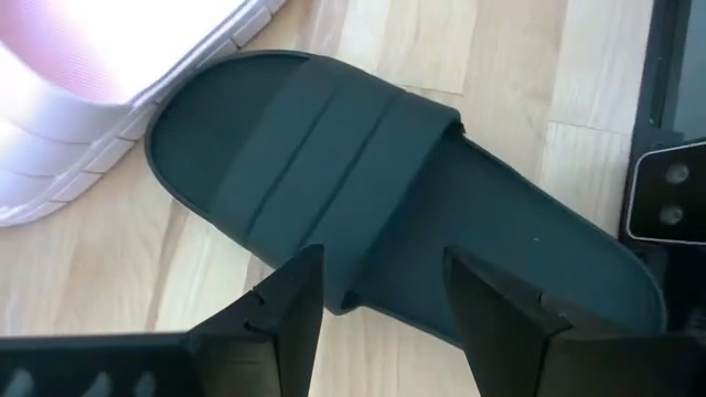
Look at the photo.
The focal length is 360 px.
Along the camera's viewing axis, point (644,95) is 18.8 cm out.
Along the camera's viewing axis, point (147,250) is 18.8 cm out.
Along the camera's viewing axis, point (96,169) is 18.2 cm out.
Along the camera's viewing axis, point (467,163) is 17.1 cm out.
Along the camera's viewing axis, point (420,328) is 16.9 cm out.
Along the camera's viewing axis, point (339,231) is 14.2 cm out.
